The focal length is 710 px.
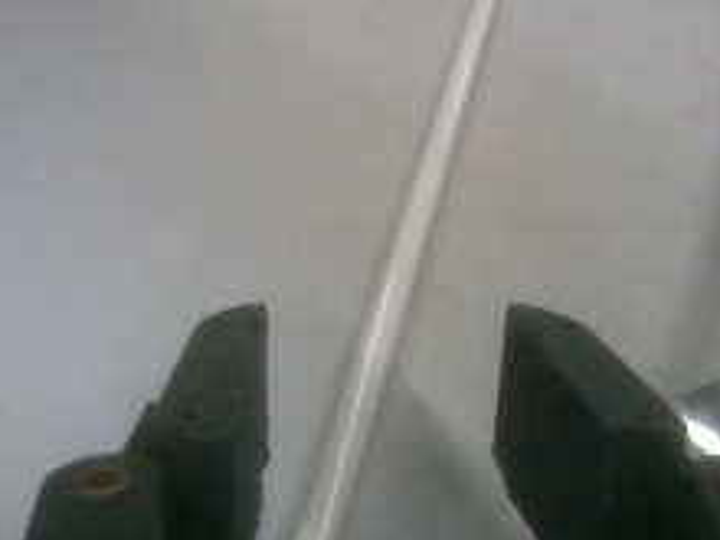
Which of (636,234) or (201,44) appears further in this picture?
(201,44)

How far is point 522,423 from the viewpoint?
0.293ft

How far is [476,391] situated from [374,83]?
0.077 meters

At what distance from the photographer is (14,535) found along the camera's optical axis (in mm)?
116

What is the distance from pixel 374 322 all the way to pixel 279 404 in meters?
0.024

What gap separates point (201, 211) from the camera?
149mm

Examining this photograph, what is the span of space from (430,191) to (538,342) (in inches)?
2.76

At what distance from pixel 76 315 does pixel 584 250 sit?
0.332 ft

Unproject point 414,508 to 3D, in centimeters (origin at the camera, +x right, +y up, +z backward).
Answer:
(0.9, -4.1, -11.9)

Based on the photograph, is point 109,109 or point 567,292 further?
point 109,109

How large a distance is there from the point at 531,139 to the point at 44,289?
107mm

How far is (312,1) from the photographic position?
18.0cm

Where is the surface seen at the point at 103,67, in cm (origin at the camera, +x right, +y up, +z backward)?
(-6.1, 4.8, -16.9)

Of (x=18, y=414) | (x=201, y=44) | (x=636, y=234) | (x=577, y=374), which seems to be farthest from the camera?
(x=201, y=44)

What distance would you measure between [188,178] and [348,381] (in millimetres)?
58

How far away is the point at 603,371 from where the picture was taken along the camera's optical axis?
0.080 meters

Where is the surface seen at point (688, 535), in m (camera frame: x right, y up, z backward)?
(0.029, -0.024, -0.064)

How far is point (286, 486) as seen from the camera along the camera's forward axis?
0.396 feet

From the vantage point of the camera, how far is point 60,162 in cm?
15.5

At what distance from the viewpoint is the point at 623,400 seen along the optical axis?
74 mm

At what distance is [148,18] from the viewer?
0.177 m

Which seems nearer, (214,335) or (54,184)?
(214,335)

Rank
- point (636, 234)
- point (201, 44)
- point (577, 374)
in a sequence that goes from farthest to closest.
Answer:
1. point (201, 44)
2. point (636, 234)
3. point (577, 374)
